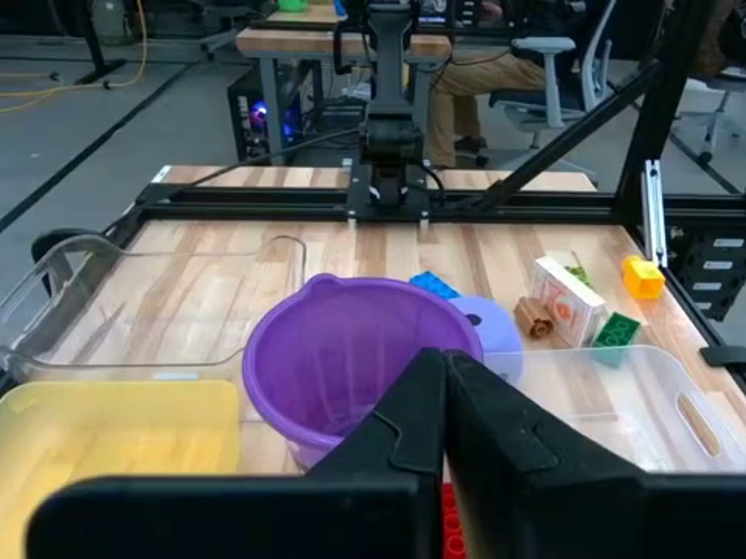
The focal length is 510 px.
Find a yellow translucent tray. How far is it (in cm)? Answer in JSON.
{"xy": [66, 432], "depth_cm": 44.4}
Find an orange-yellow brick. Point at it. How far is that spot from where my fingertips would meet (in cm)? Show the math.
Where the fingertips would meet: pixel (446, 371), depth ≈ 11.0 cm
Orange-yellow brick: pixel (642, 277), depth ≈ 61.4 cm
Ahead = object depth − fingertip depth = 61.4 − 11.0 = 50.4 cm
Right of the fingertips ≈ 28.8 cm
Down from the fingertips ≈ -2.7 cm
Straight-line distance = √(ahead² + right² + down²) = √(50.4² + 28.8² + (-2.7)²) = 58.1 cm
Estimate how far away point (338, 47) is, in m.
1.70
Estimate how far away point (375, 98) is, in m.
0.69
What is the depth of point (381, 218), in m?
0.74
